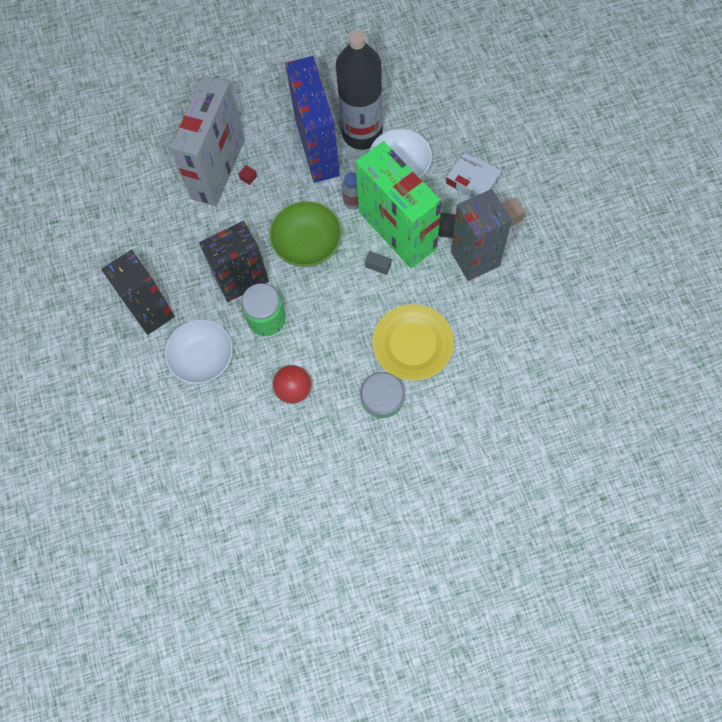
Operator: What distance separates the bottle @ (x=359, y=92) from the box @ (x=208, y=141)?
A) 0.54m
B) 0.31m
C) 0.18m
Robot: B) 0.31m
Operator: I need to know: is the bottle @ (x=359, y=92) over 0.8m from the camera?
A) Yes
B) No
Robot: A) Yes
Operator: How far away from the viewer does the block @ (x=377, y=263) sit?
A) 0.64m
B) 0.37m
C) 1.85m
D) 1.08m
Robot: C) 1.85m
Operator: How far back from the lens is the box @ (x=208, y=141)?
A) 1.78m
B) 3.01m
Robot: A) 1.78m
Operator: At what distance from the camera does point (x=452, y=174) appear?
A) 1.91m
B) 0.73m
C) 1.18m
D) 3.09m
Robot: A) 1.91m
